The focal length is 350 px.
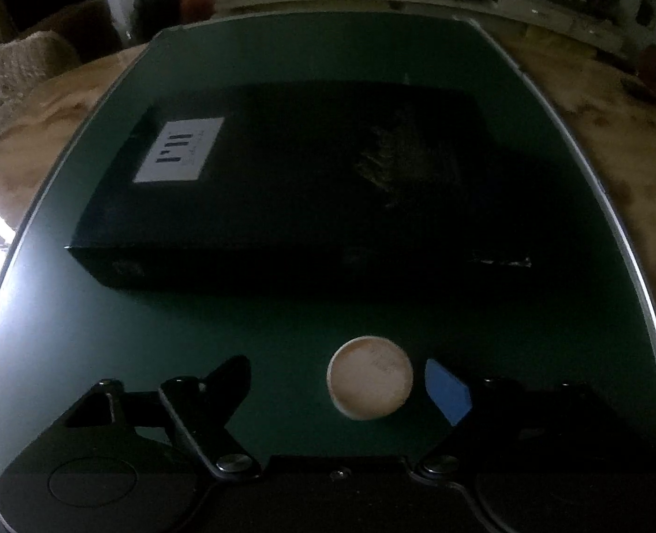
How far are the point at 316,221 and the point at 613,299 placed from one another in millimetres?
220

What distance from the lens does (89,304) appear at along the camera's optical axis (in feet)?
0.668

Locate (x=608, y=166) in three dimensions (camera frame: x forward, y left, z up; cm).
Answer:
(28.6, -31.2, 11.5)

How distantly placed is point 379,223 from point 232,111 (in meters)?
0.141

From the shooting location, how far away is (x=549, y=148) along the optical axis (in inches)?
10.84

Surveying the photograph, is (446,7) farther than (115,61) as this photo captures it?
Yes

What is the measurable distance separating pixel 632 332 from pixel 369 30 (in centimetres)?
47.7

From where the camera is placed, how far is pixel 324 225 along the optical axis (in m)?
0.171

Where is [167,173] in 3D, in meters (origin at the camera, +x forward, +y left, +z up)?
(0.196, 0.099, 0.058)

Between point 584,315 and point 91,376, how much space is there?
12.85 inches

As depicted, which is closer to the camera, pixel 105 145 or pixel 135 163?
pixel 135 163

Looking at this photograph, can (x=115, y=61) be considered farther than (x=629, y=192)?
Yes

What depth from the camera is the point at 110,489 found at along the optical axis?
1.81 inches

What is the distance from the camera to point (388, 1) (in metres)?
1.309

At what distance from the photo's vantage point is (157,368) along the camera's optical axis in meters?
0.181

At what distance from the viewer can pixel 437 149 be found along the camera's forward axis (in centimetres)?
19.8

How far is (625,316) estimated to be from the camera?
7.28 inches

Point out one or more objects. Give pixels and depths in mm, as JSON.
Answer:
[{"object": "small white jar", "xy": [369, 377], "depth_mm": 155}, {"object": "black box", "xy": [283, 182], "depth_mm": 186}, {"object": "green mat", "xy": [96, 313], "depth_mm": 200}]
